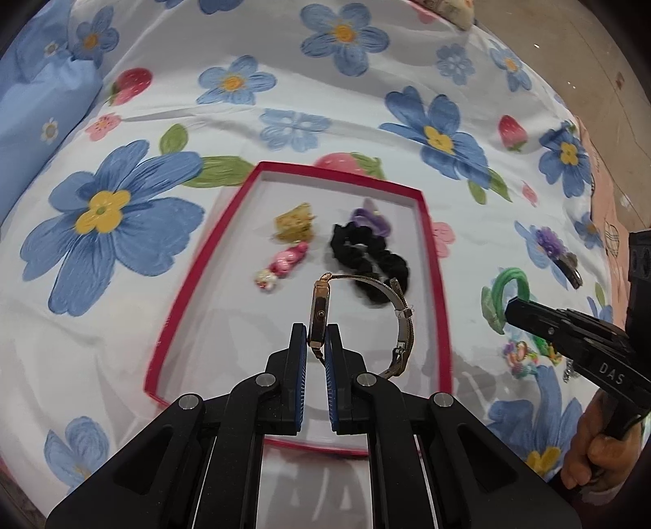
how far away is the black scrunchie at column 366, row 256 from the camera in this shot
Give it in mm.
240
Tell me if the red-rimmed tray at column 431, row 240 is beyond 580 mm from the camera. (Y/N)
N
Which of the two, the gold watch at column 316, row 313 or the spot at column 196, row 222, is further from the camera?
spot at column 196, row 222
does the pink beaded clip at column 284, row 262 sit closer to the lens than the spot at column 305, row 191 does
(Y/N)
Y
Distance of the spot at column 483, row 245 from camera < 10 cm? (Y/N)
N
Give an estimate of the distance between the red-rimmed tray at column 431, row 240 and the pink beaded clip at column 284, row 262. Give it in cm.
15.0
